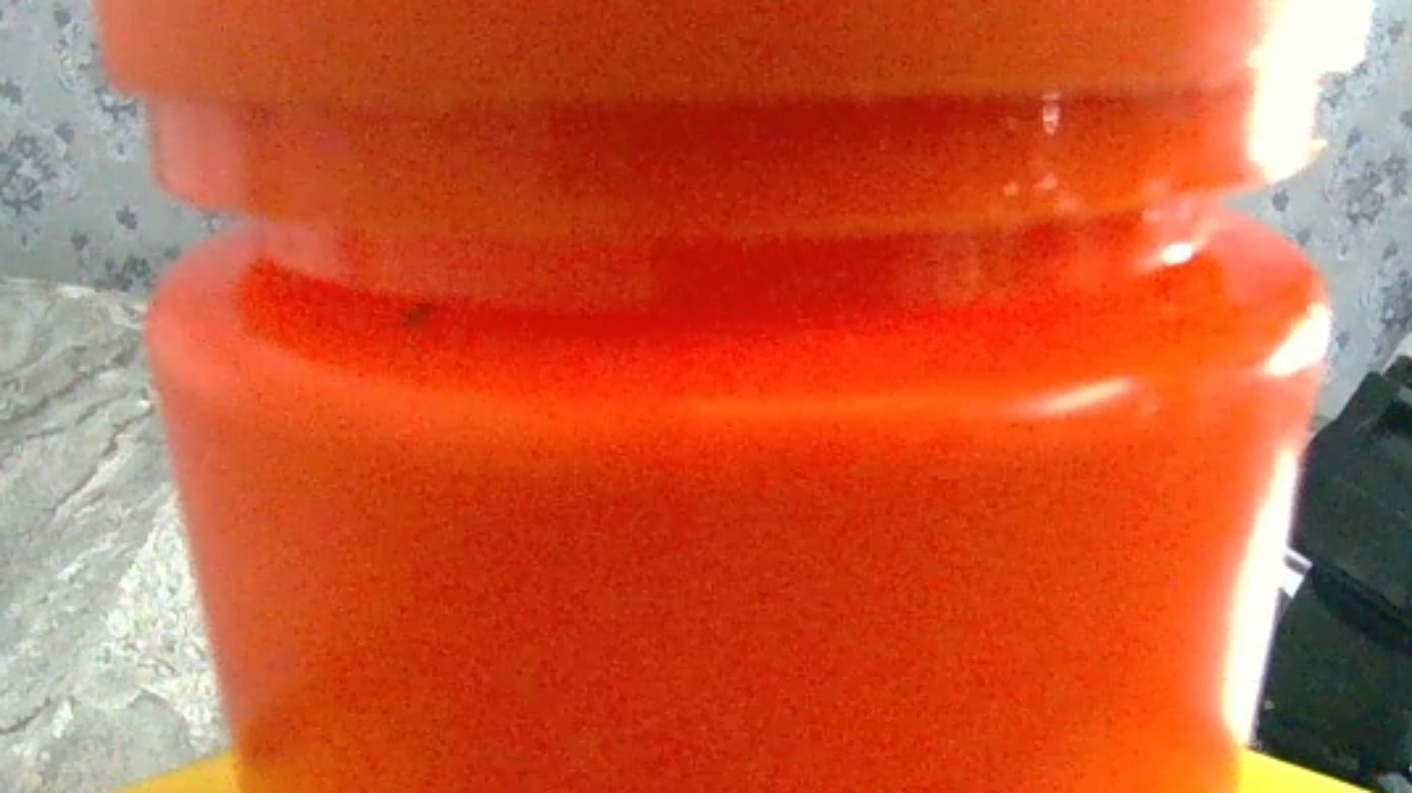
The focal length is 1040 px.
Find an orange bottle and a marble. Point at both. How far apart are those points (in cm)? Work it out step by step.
Orange bottle: at (736, 383), depth ≈ 4.6 cm
Marble: at (40, 649), depth ≈ 32.9 cm
Gap in the image plane ≈ 23.9 cm
Depth gap = 32.9 - 4.6 = 28.3 cm
Distance = √(gap in the image plane² + depth gap²) = √(23.9² + 28.3²) = 37.0 cm
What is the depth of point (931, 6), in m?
0.043
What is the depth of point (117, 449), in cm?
43.0
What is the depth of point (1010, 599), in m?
0.048
